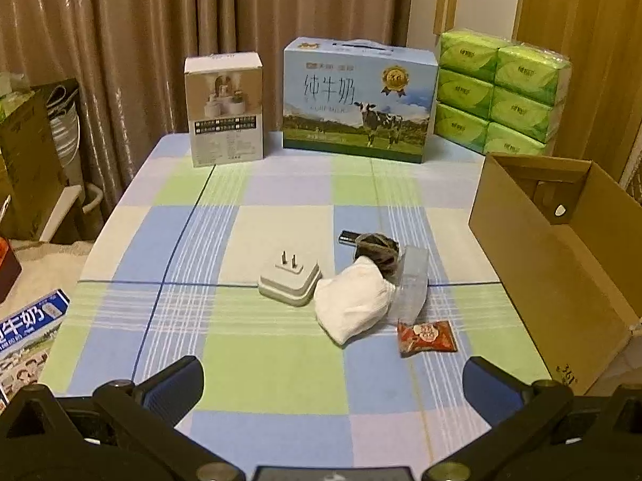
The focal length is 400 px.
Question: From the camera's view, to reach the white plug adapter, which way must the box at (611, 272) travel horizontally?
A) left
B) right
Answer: A

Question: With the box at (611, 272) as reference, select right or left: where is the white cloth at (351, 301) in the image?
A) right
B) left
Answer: B

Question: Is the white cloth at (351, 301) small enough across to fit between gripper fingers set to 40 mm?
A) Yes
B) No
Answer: B

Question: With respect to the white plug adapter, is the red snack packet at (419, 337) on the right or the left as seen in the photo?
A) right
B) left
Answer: A

